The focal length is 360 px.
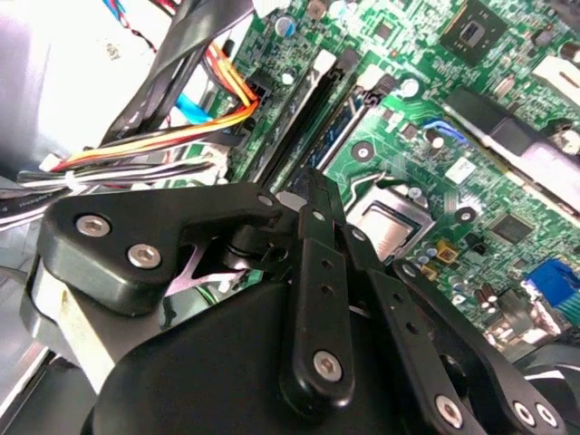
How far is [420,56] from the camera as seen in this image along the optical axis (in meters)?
0.165

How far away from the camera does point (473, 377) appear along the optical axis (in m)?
0.094

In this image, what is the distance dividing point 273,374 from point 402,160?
0.154 metres

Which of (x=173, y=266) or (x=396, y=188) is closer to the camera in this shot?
(x=173, y=266)

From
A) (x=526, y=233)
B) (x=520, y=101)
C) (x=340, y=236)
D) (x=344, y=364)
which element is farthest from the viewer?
(x=526, y=233)

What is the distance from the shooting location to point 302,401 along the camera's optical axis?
6.1 centimetres

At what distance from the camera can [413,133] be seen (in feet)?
0.600

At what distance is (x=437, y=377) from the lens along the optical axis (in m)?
0.075

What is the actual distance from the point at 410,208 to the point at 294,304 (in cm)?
14.3

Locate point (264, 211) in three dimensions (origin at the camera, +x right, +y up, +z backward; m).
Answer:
(-0.008, 0.001, -0.117)

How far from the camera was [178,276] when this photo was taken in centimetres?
9.7

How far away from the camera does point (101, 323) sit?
2.72 inches

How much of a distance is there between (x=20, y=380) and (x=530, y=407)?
0.173 meters

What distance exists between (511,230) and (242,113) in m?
0.171

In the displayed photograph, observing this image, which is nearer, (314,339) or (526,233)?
(314,339)

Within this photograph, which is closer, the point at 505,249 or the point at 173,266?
the point at 173,266

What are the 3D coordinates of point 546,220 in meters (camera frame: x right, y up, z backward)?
(0.151, -0.004, -0.209)

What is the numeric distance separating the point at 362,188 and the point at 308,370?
15.1 centimetres

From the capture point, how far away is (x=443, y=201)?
206 mm

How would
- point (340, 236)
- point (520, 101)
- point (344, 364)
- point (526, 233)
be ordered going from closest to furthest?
point (344, 364) → point (340, 236) → point (520, 101) → point (526, 233)

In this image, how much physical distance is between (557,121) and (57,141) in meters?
0.274

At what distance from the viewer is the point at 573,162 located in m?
0.117

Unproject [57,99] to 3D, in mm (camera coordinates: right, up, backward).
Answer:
(-131, 65, -201)
